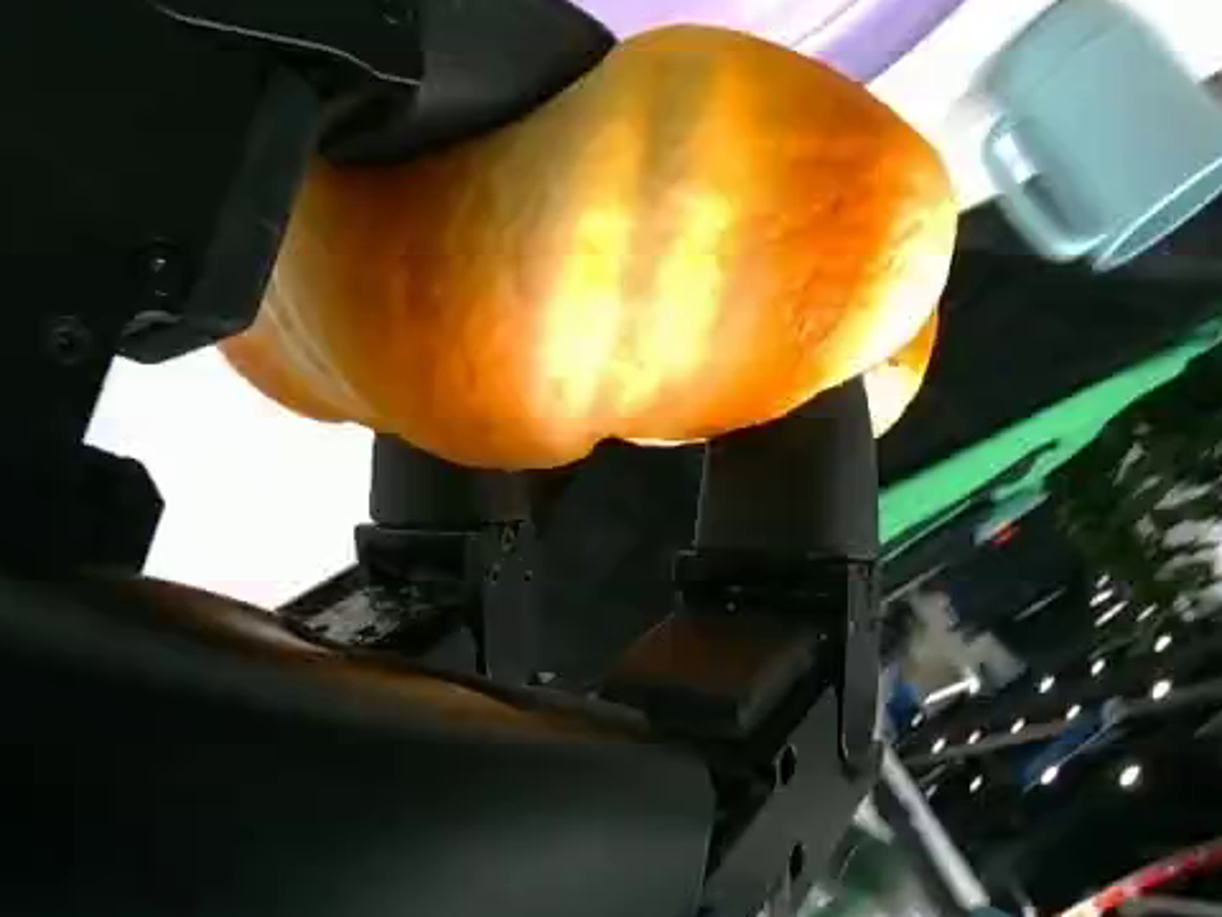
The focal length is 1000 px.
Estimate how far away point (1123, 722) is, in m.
5.173
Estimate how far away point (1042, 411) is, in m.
0.908
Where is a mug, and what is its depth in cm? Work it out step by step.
Pixel: (1123, 141)
Endpoints: (1011, 221), (1175, 57)
Span in pixels = sqrt((1175 - 1011)**2 + (221 - 57)**2) = 232 px
True span ~ 9.1 cm
Depth = focal length * true span / span in pixels = 1000 * 9.1 / 232 = 39.2 cm
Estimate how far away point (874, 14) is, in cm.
30.9
